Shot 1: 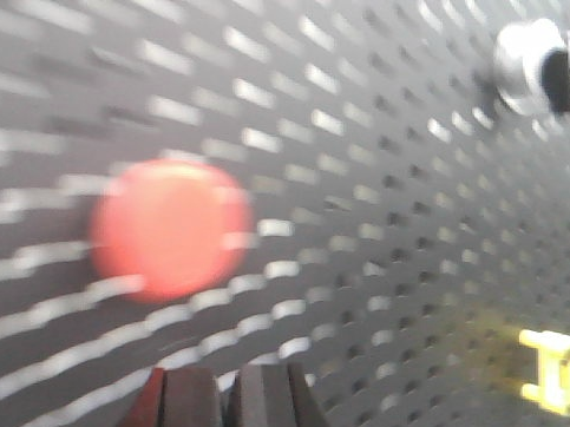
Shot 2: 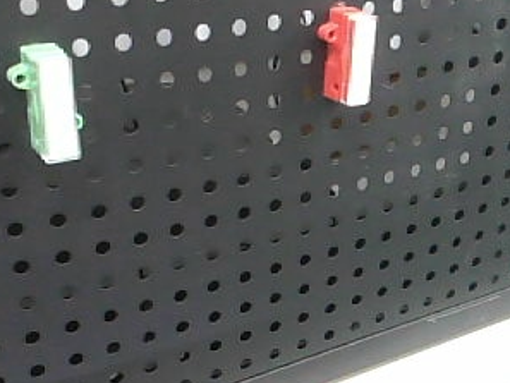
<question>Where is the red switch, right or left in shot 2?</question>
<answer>right</answer>
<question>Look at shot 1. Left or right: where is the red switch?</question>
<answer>left</answer>
